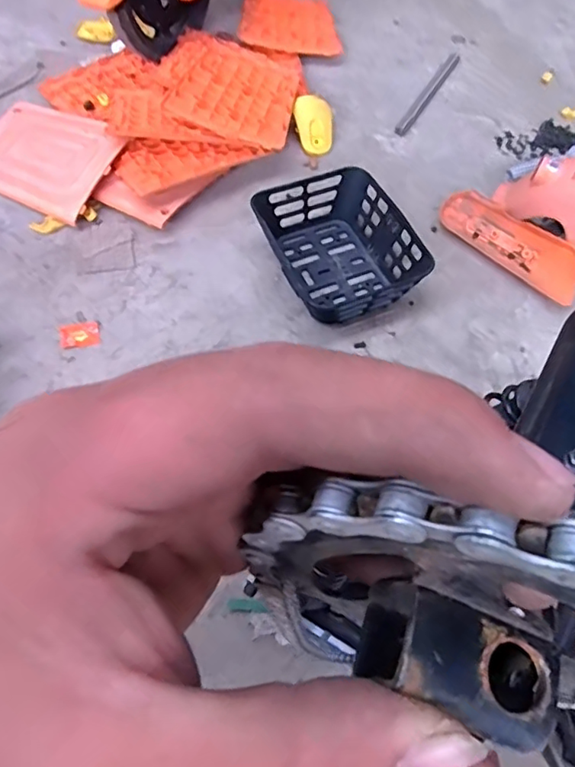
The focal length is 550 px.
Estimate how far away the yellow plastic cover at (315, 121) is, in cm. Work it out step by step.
Edges: (308, 94), (320, 156)
Real span ≈ 15.3 cm
Apparent span = √((320 − 308)² + (156 − 94)²) = 63 px
Depth = focal length × real span ÷ apparent span = 550 × 15.3 ÷ 63 = 133.6 cm
